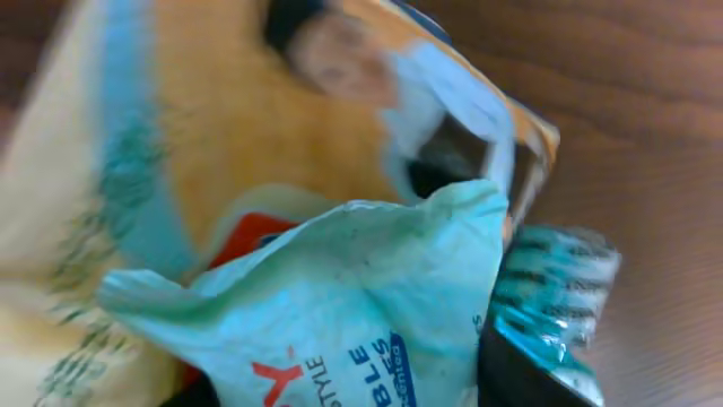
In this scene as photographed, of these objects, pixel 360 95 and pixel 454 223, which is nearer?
pixel 454 223

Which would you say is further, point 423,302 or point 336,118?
point 336,118

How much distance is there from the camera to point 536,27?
0.445ft

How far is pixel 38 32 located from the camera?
0.266 feet

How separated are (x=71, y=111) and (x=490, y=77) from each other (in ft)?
0.408

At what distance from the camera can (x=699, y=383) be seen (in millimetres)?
225

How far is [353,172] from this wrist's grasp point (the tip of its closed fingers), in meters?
0.046

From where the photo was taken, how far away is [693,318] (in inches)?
8.29

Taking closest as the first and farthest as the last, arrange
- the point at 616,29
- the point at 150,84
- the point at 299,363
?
the point at 299,363 → the point at 150,84 → the point at 616,29

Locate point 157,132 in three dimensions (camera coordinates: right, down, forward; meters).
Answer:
(-0.048, -0.017, 0.088)

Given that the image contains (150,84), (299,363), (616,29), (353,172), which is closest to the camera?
(299,363)

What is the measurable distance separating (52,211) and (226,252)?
38 millimetres

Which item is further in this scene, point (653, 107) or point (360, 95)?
point (653, 107)

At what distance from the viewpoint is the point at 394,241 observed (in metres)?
0.075

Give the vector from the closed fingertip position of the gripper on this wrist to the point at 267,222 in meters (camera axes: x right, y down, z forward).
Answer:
(-0.024, -0.029, 0.003)

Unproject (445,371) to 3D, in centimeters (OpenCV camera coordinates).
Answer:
(1.7, 3.3, 7.1)

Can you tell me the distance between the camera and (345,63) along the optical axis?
0.336 feet

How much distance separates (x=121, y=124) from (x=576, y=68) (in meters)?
0.160

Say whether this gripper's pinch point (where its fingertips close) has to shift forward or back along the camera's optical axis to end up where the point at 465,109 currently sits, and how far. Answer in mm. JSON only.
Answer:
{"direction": "forward", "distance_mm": 19}

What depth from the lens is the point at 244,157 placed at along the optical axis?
0.321 feet

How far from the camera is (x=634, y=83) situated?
0.162m

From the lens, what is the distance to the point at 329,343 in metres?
0.066

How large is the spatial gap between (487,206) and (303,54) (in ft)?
0.205

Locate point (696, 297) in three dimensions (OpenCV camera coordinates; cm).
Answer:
(19.5, 5.5, 20.9)

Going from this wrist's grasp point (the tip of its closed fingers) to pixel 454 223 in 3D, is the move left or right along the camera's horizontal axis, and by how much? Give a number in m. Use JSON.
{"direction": "right", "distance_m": 0.021}

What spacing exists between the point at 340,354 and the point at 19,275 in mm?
71

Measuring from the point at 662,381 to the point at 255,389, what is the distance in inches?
9.86
